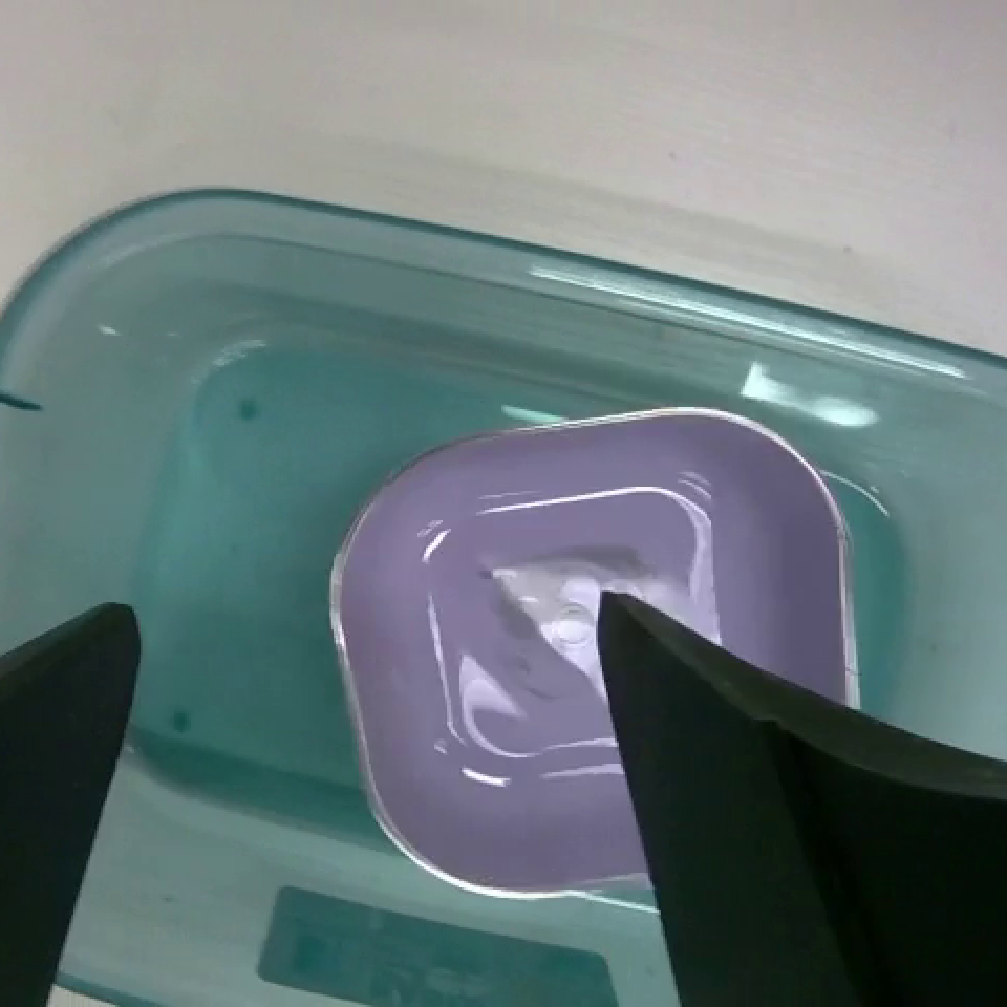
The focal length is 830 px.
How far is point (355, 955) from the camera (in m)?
0.279
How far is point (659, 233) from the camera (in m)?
0.316
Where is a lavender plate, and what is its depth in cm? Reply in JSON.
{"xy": [479, 561], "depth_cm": 27.2}
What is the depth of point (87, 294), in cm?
24.8
